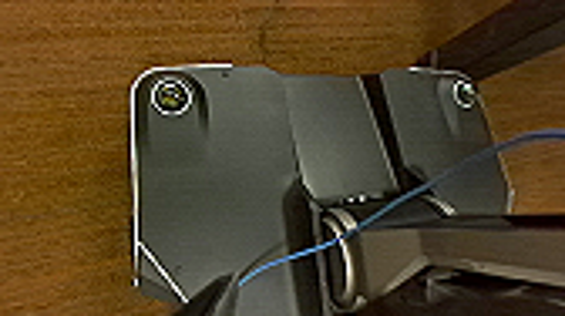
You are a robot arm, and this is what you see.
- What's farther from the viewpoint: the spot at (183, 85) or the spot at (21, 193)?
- the spot at (21, 193)
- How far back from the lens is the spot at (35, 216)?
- 60.3 centimetres
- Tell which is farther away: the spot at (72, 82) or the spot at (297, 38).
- the spot at (297, 38)
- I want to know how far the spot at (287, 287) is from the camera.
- 38.5 centimetres
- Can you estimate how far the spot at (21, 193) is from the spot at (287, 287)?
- 57.3 centimetres
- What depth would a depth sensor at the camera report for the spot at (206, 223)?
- 39.6 centimetres
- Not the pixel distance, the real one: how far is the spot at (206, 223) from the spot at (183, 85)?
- 19.1 centimetres
